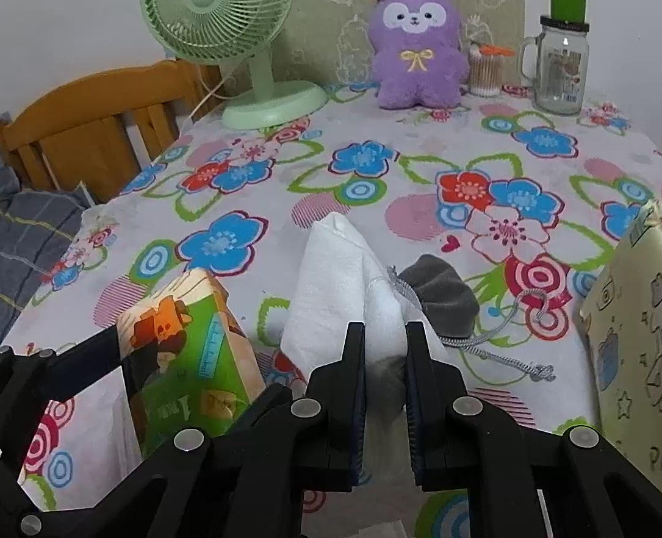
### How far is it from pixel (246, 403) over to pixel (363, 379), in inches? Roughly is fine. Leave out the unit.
2

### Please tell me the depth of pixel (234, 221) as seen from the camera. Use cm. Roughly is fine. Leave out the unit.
35

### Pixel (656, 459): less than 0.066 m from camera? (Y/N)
N

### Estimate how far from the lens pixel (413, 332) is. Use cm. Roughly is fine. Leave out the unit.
11

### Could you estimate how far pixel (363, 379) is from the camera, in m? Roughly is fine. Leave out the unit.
0.10

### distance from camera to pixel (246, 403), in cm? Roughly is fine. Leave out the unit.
12

